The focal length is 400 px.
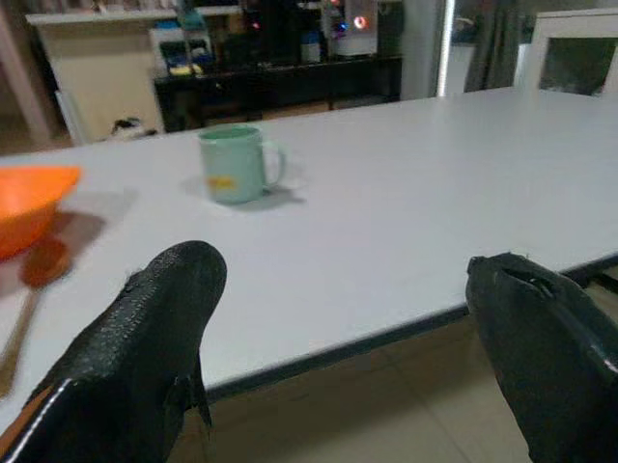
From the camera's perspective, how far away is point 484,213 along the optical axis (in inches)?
15.76

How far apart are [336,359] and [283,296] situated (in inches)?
2.59

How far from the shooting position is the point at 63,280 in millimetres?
335

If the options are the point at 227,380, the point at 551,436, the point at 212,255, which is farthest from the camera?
the point at 227,380

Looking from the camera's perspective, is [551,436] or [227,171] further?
[227,171]

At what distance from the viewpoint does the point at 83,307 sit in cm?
30.2

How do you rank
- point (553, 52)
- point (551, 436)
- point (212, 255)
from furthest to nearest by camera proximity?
point (553, 52)
point (212, 255)
point (551, 436)

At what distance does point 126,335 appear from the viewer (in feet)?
0.20

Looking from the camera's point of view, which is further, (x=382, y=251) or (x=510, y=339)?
(x=382, y=251)

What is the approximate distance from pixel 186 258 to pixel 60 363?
2.9 centimetres

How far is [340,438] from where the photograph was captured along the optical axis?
0.86 m

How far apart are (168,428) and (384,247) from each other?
0.30 m

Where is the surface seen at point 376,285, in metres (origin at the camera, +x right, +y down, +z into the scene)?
(0.050, 0.042, 0.307)

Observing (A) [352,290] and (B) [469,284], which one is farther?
(A) [352,290]

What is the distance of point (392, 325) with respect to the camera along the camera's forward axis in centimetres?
26.6

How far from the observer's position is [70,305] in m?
0.30

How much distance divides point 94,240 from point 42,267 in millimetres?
54

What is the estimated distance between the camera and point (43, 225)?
0.37 m

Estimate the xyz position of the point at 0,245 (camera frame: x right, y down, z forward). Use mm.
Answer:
(-266, 12, 334)

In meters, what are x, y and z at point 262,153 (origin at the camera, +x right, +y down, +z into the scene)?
(-0.057, -0.088, 0.449)

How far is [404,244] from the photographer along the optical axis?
356mm

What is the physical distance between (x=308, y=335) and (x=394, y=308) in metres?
0.07
